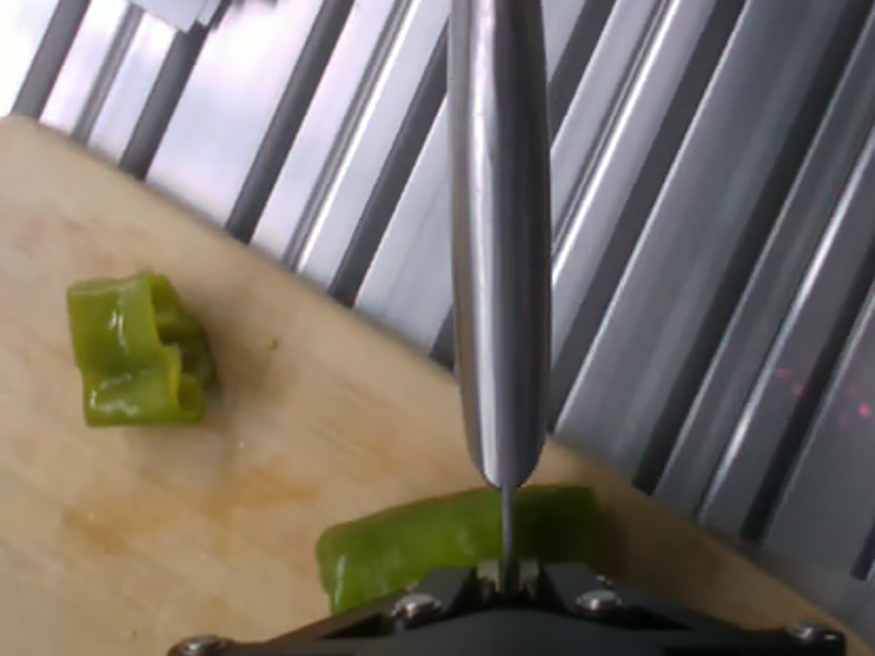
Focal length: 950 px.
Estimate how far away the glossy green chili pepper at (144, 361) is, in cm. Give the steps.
Real size: about 4.3 cm
Edges: (132, 276), (153, 422)
Size in the image = sqrt((153 - 132)^2 + (422 - 276)^2) = 148 px
Depth = focal length * real size / size in the image = 950 * 4.3 / 148 = 27.6 cm
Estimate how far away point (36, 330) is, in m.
0.299
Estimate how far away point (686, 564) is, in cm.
30.7
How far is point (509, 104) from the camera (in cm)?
14.6
